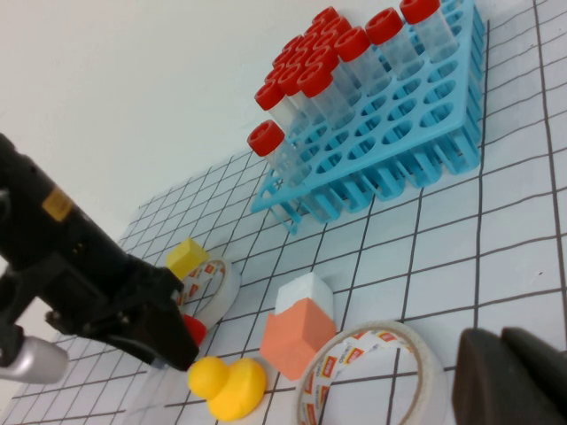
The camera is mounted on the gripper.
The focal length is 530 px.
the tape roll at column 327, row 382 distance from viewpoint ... 0.336 m
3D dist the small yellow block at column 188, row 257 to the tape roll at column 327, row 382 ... 0.263 m
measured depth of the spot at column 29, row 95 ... 0.825 m
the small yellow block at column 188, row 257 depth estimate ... 0.560 m
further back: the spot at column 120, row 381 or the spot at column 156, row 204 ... the spot at column 156, row 204
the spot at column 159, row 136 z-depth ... 0.820 m
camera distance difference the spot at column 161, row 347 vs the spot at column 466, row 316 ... 0.078 m
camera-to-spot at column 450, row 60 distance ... 0.421 m
